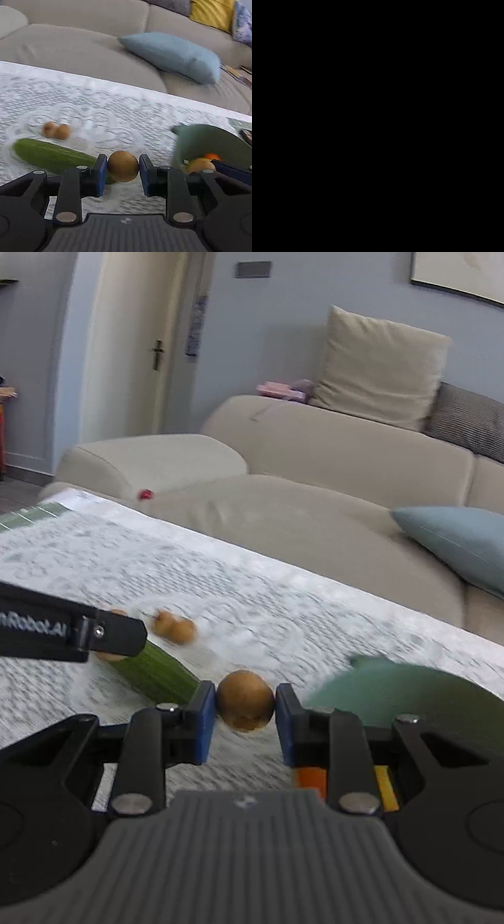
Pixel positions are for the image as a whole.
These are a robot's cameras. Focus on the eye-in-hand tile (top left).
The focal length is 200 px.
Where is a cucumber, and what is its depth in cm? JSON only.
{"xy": [52, 156], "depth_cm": 25.2}
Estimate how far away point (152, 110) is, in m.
0.505
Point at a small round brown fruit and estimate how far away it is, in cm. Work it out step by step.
Location: (123, 166)
Edge pixels: (123, 150), (123, 182)
Size in pixels = 182 - 150 = 32 px
Physical size ~ 2.5 cm
Distance = focal length * physical size / size in pixels = 200 * 2.5 / 32 = 15.6 cm
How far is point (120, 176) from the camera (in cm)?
14.3
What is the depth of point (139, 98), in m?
0.543
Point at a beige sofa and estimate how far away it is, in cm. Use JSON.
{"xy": [76, 14], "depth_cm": 110.7}
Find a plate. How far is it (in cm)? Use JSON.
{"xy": [212, 144], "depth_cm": 35.0}
